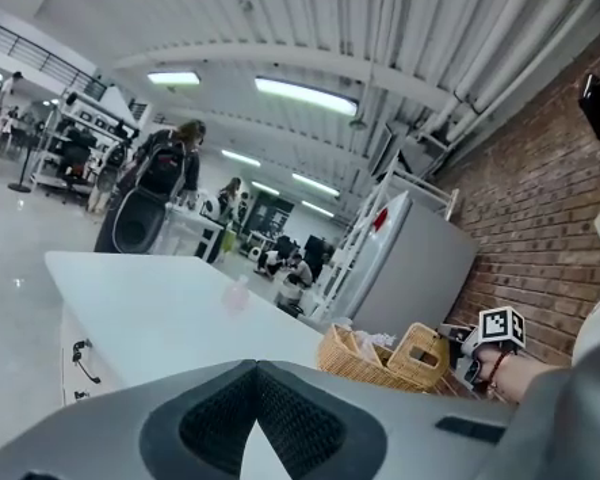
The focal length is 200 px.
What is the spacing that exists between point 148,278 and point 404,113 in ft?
9.647

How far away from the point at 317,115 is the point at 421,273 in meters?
2.916

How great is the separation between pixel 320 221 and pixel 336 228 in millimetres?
397

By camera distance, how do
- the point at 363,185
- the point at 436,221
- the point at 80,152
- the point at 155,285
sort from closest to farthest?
the point at 155,285 < the point at 436,221 < the point at 80,152 < the point at 363,185

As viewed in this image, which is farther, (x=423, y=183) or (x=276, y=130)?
(x=276, y=130)

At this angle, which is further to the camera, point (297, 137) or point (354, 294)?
point (297, 137)

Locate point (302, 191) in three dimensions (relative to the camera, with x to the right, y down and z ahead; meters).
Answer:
(0.078, -1.114, 4.788)

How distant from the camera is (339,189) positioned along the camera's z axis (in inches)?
183.67

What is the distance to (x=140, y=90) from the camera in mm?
3227

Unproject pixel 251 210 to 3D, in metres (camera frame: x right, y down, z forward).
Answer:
(-1.199, -0.746, 5.034)

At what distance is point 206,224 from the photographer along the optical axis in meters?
1.972

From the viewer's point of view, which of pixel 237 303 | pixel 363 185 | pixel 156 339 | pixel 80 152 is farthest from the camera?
pixel 363 185

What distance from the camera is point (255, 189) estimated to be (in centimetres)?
498.7

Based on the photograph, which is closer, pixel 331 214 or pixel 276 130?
pixel 276 130

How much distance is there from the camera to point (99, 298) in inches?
10.44

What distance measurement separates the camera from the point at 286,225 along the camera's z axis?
483.8 centimetres

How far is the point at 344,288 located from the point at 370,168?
8.470 feet

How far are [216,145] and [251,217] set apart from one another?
6.925ft

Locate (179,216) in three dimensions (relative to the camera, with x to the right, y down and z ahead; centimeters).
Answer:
(-105.0, -23.0, 161.0)

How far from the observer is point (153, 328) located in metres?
0.297

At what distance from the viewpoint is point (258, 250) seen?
189.64 inches

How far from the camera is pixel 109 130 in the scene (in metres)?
2.724

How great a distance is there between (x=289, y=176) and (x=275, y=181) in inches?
13.16
